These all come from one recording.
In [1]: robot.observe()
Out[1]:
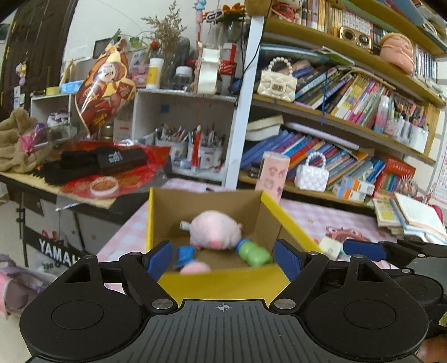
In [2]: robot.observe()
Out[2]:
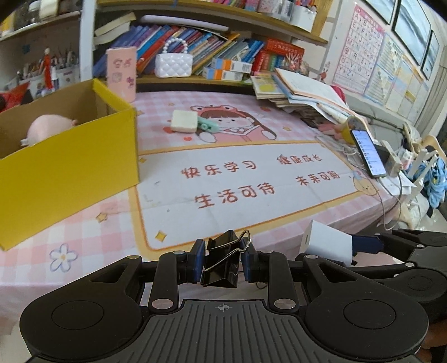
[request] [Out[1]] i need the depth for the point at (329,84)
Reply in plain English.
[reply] The photo places the point at (329,84) at a depth of 615 mm.
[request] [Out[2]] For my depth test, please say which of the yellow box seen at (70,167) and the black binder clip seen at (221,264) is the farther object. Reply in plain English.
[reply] Between the black binder clip seen at (221,264) and the yellow box seen at (70,167), the one that lies farther from the camera is the yellow box.
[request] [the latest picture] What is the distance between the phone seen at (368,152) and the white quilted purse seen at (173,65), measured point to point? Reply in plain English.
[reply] As the crow flies, the phone seen at (368,152) to the white quilted purse seen at (173,65) is 658 mm.
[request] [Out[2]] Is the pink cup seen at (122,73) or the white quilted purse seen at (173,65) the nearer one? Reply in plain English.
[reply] In the depth comparison of the pink cup seen at (122,73) and the white quilted purse seen at (173,65), the closer one is the pink cup.
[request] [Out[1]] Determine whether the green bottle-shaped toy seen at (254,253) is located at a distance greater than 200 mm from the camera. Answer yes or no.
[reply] yes
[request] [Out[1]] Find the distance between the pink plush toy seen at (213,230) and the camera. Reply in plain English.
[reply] The pink plush toy seen at (213,230) is at a depth of 361 mm.
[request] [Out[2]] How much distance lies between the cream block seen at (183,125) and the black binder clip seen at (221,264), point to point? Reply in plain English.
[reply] The distance from the cream block seen at (183,125) to the black binder clip seen at (221,264) is 336 mm.
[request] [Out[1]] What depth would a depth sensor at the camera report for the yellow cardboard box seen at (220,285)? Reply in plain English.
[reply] Looking through the camera, the yellow cardboard box seen at (220,285) is about 219 mm away.
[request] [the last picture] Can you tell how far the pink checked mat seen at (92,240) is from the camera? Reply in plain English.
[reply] The distance between the camera and the pink checked mat seen at (92,240) comes out to 206 mm.
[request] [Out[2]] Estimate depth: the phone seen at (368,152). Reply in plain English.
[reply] The phone seen at (368,152) has a depth from the camera of 488 mm.
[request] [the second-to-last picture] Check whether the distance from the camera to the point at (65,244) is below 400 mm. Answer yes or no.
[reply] no
